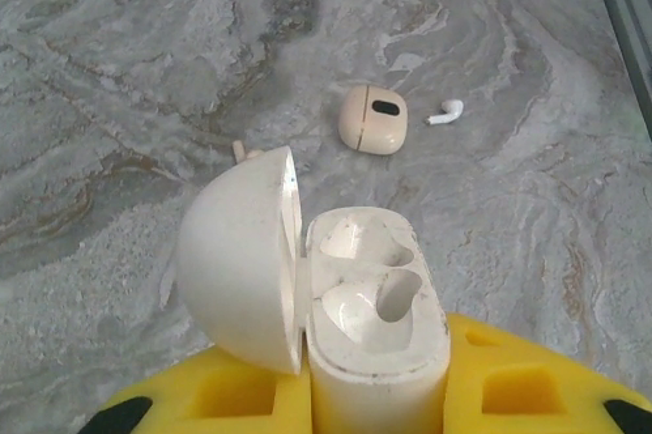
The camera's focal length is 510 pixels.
Question: Is the width of the small peach rounded case at (375,116) shorter than 20 millimeters? Format: JSON
Answer: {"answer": false}

Question: Relative to where the cream-white hinged plastic charging case at (370,324) is in the frame, is the small peach rounded case at (375,116) up or down? Format: JSON
Answer: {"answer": "up"}

Question: Depth check: is the cream-white hinged plastic charging case at (370,324) closer to or farther from the camera than the small peach rounded case at (375,116) is? Answer closer or farther. Format: JSON
Answer: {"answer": "closer"}

